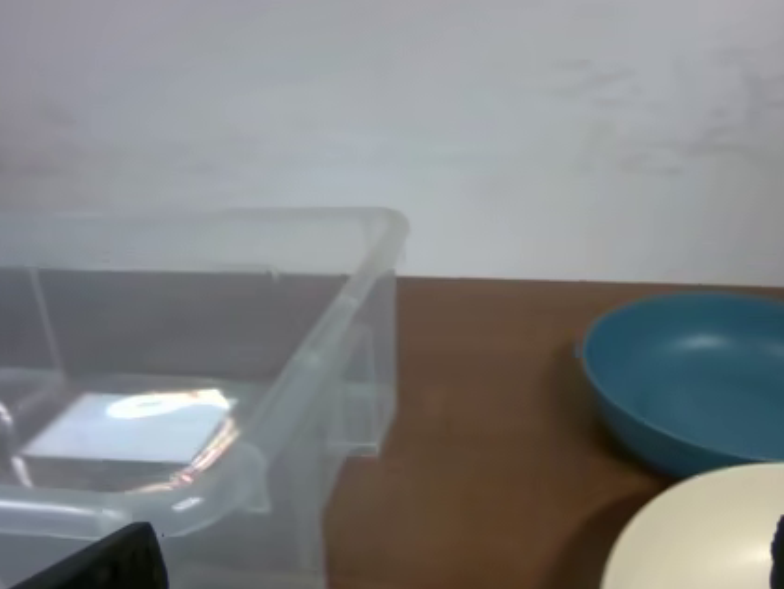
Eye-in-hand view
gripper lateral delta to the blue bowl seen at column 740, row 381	19.5 centimetres to the right
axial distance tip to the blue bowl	29.4 centimetres
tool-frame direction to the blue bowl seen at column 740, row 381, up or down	down
